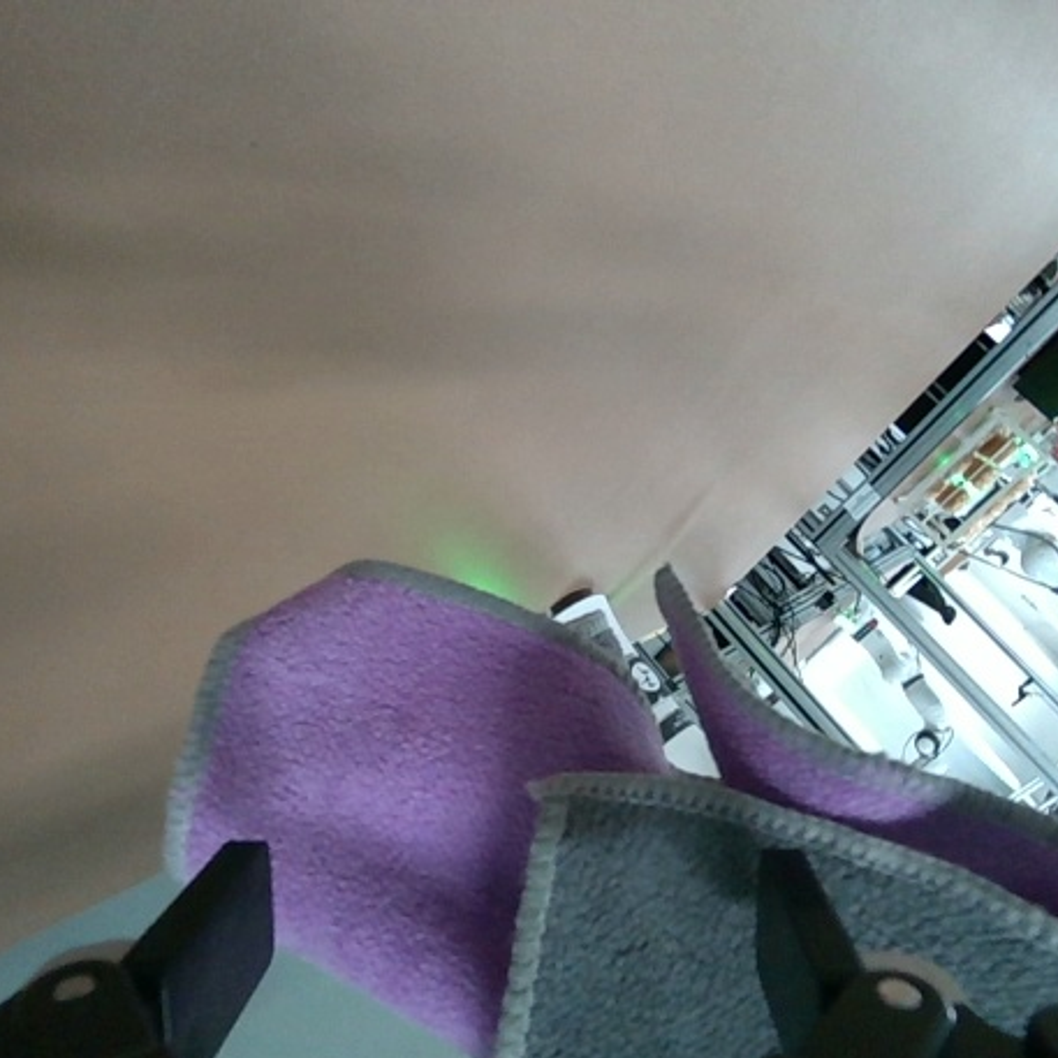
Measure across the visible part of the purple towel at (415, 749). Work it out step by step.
Physical span ~ 8.2 cm
Endpoints: (292, 949), (506, 605)
Span in the image = sqrt((506 - 292)**2 + (949 - 605)**2) = 405 px
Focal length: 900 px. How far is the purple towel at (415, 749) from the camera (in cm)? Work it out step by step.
Distance = focal length * physical span / span in the image = 900 * 8.2 / 405 = 18.2 cm
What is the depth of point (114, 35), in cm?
24.5
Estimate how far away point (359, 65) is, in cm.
30.2
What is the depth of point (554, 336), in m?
0.525
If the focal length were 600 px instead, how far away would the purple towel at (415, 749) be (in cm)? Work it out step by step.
Distance = focal length * physical span / span in the image = 600 * 8.2 / 405 = 12.1 cm
